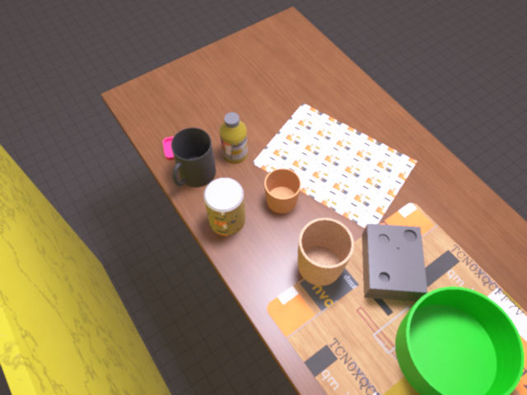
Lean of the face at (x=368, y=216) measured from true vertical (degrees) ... 90
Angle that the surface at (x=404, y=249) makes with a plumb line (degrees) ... 90
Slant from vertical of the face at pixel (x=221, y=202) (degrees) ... 90
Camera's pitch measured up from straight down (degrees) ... 30
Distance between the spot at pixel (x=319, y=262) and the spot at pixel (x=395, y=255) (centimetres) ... 14.4
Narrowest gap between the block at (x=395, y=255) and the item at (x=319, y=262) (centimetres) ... 3.7
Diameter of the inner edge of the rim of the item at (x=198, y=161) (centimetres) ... 7.8
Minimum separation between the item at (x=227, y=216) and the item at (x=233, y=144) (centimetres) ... 10.3
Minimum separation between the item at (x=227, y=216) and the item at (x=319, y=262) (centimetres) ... 12.3
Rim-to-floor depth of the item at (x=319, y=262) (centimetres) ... 10.5
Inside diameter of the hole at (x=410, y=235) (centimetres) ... 2.6
